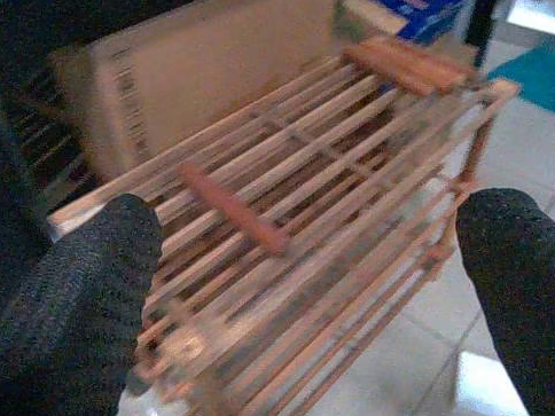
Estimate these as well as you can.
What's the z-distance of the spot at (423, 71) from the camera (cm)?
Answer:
About 64.9 centimetres
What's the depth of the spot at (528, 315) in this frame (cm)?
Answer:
About 7.7 centimetres
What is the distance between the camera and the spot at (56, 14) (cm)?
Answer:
About 40.8 centimetres
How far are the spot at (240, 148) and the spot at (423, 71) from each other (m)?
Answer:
About 0.286 metres
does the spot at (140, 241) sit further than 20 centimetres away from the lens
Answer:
No
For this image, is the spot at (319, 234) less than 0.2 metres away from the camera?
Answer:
No
